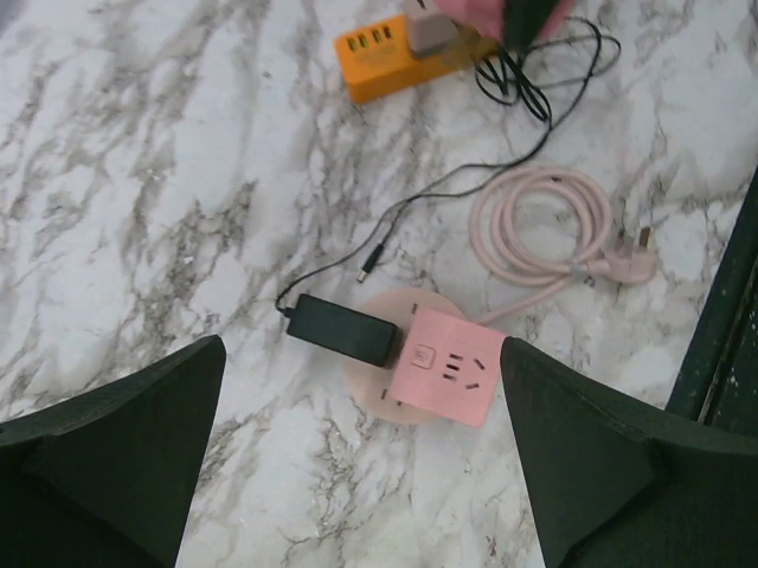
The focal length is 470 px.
remaining stroke from fingertips to the black adapter at pixel (359, 336): 9 centimeters.
L/R of the pink plug at pixel (445, 375) w.r.t. gripper: Right.
Euclidean distance to the orange USB hub from fingertips: 31 centimeters.
forward gap from the fingertips along the gripper's axis to the pink plug at pixel (445, 375): 6 centimeters.
